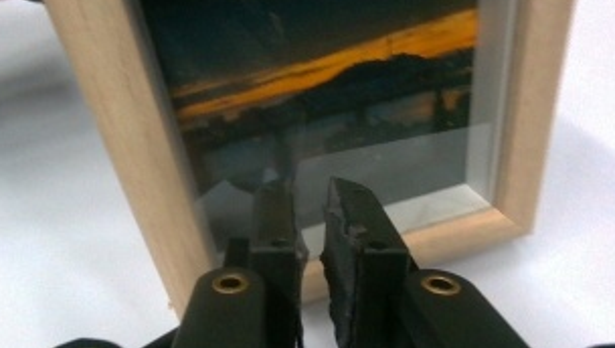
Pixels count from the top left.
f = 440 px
What's the camera's distance to the surface at column 454, row 203?
A. 15 cm
B. 10 cm
C. 7 cm
D. 21 cm
A. 15 cm

Identify the one closer to the camera: the surface at column 543, row 118 or the surface at column 116, row 106.
A. the surface at column 543, row 118
B. the surface at column 116, row 106
B. the surface at column 116, row 106

From this vantage point, how far off is the surface at column 340, row 274?
A. 8 cm
B. 31 cm
C. 16 cm
A. 8 cm

Depth estimate for the surface at column 300, row 5, please.
A. 21 cm
B. 11 cm
C. 39 cm
B. 11 cm

How far from the surface at column 454, row 203 is the surface at column 340, row 274?
A. 4 cm
B. 14 cm
C. 8 cm
C. 8 cm

